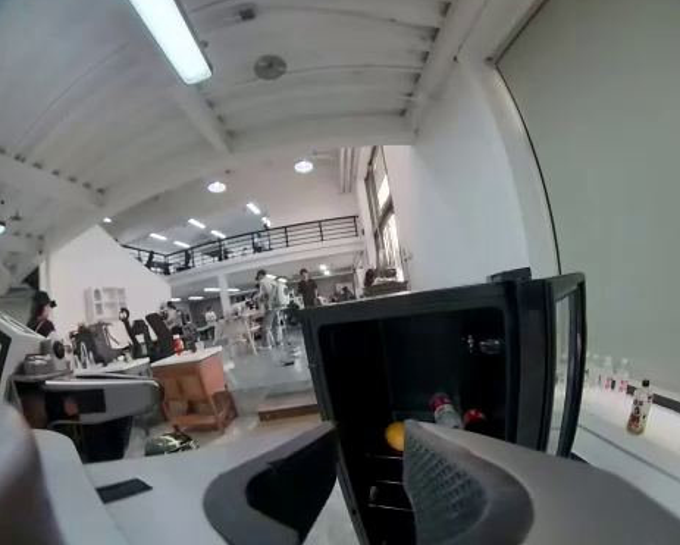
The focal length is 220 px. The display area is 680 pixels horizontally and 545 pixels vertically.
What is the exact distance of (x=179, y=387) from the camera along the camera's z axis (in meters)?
1.868

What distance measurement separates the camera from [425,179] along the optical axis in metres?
2.490

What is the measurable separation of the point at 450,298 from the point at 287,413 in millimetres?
2438

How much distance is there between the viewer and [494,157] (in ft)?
4.188

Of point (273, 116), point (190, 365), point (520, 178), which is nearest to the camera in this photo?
point (520, 178)

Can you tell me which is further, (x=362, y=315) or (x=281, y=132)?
(x=281, y=132)

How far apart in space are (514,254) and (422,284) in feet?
5.940

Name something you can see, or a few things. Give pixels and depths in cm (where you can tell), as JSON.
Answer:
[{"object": "orange fruit", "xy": [397, 434], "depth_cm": 43.9}, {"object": "fridge", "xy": [436, 375]}]

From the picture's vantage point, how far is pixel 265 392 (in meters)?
2.509

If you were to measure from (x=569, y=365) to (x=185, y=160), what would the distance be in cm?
359.9

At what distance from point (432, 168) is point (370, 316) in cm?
243.2

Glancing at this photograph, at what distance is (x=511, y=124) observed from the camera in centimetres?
117.2

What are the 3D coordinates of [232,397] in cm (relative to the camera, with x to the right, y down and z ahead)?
(-131.9, 142.7, 228.4)

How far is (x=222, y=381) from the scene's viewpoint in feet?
7.172

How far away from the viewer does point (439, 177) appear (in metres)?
2.129

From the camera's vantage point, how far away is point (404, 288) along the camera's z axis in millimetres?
2661

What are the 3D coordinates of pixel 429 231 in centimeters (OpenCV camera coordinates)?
(106.0, -51.8, 254.9)

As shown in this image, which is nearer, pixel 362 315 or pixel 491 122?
pixel 362 315
